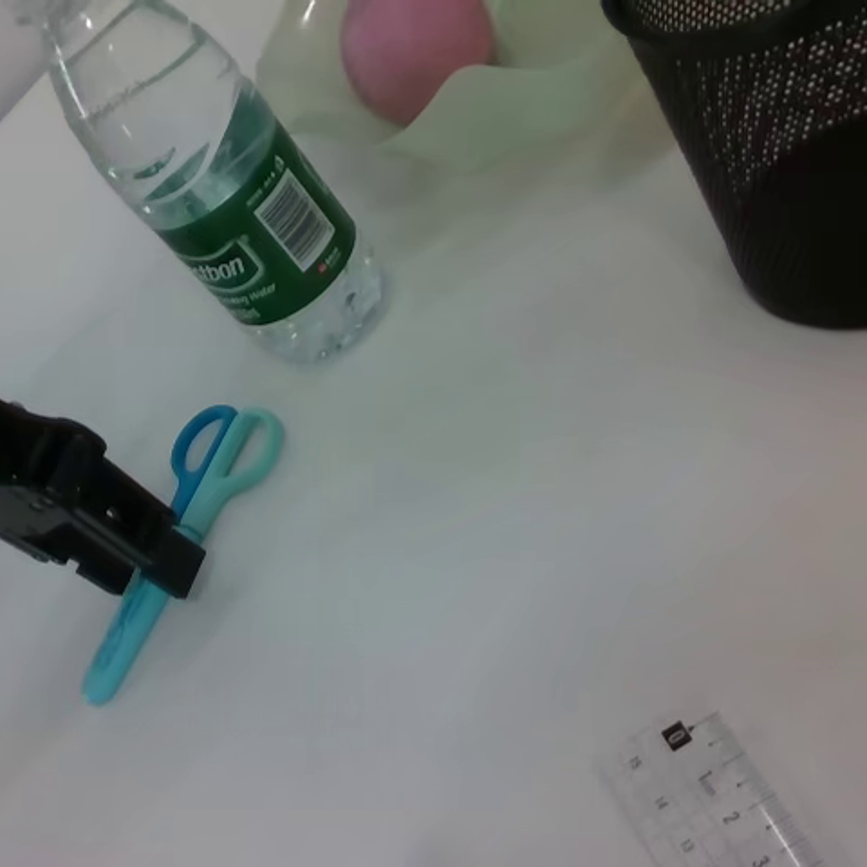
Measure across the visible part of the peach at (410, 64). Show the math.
Physical size: about 6.0 cm
Endpoints: (342, 64), (488, 64)
Apparent size = 488 - 342 = 146 px
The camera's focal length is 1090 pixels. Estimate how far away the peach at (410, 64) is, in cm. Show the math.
Depth = focal length * physical size / apparent size = 1090 * 6.0 / 146 = 44.8 cm
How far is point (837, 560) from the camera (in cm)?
26.4
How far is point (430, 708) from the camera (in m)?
0.30
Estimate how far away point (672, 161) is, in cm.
37.8
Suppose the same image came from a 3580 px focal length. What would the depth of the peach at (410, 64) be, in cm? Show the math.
Depth = focal length * physical size / apparent size = 3580 * 6.0 / 146 = 147.1 cm
